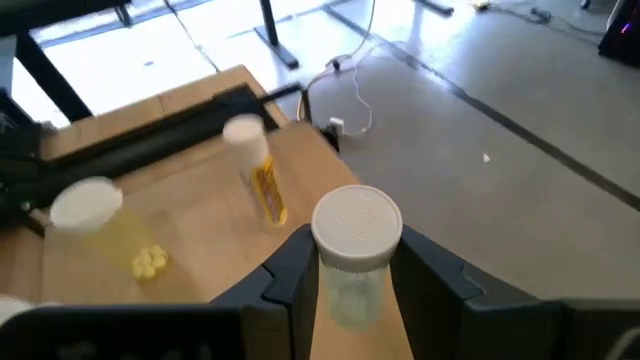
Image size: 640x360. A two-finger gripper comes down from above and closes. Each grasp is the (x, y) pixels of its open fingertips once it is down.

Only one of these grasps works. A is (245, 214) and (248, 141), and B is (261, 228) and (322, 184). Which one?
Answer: A

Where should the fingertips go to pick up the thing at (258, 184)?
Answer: [[217, 175], [301, 169]]

